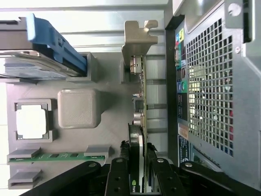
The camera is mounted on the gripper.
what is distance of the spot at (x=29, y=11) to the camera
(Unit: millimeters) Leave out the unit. 254
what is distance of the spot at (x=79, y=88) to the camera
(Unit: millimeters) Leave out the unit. 116
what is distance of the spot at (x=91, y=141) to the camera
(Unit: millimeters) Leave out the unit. 257
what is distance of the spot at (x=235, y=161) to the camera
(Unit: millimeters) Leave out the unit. 120
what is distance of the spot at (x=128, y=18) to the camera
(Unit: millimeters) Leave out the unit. 257
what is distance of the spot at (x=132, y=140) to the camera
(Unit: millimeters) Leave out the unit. 137
